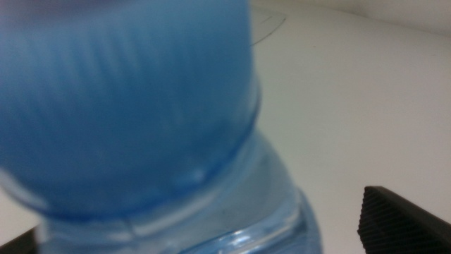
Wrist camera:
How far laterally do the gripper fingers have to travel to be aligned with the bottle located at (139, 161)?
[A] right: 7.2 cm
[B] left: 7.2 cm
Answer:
B
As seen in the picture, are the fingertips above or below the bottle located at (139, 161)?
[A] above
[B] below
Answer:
B
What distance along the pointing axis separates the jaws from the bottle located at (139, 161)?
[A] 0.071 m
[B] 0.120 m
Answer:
B
